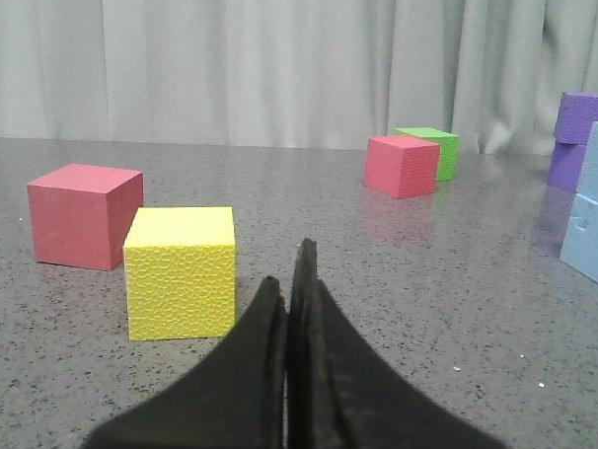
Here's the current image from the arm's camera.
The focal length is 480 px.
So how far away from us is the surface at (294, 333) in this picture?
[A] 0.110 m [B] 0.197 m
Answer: A
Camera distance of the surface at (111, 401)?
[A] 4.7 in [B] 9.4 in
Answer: B
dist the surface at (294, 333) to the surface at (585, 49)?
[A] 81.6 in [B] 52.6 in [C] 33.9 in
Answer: C
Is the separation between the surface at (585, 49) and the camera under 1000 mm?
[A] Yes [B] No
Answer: A
